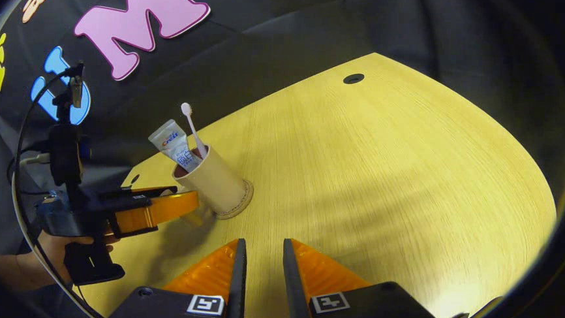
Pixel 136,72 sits 45.4 cm from the camera.
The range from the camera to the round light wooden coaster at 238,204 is 31.7 cm.
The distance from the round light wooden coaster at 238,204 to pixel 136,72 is 52.5 cm.
